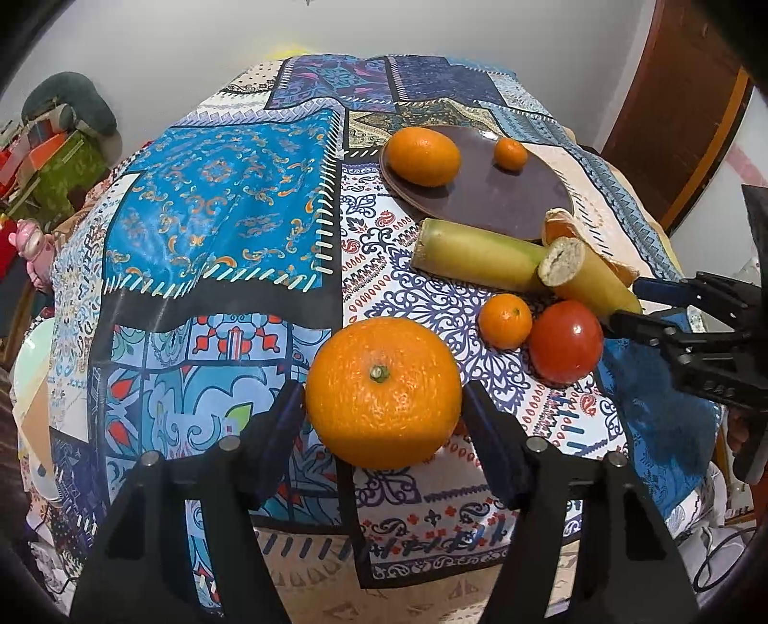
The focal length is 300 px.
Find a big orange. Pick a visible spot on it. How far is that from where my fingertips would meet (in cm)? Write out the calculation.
Where the fingertips would meet: at (384, 386), depth ≈ 13.1 cm
Big orange: at (382, 382), depth ≈ 10.0 cm
Forward = object depth − fingertip depth = 10.0 − 13.1 = -3.1 cm
Right of the fingertips ≈ -0.1 cm
Down from the fingertips ≈ -1.0 cm
Total distance = √(forward² + right² + down²) = √((-3.1)² + (-0.1)² + (-1.0)²) = 3.3 cm
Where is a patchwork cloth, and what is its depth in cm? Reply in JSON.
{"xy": [254, 233], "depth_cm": 20.5}
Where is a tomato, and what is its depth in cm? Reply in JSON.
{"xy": [566, 336], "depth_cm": 13.8}
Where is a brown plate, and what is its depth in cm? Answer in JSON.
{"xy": [492, 198], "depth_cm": 25.0}
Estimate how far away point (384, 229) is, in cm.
21.5
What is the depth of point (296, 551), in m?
0.10
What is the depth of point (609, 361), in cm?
16.7
